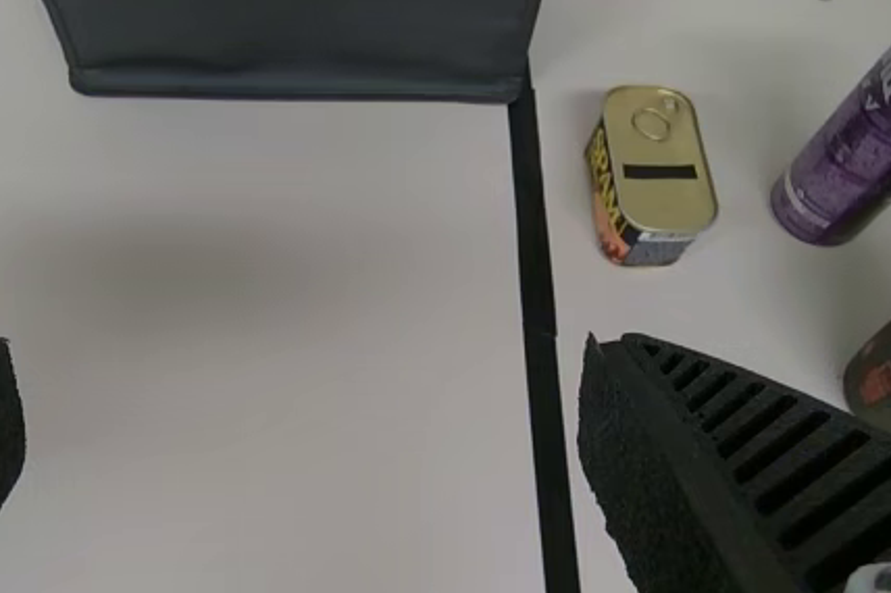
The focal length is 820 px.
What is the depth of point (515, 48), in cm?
50.7
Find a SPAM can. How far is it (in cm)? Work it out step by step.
Location: (656, 202)
Opposite edges: (628, 86), (667, 262)
Size in the image = sqrt((667 - 628)**2 + (262 - 86)**2) = 180 px
Physical size ~ 10.9 cm
Depth = focal length * physical size / size in the image = 820 * 10.9 / 180 = 49.7 cm
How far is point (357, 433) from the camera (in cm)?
44.6
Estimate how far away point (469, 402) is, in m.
0.454
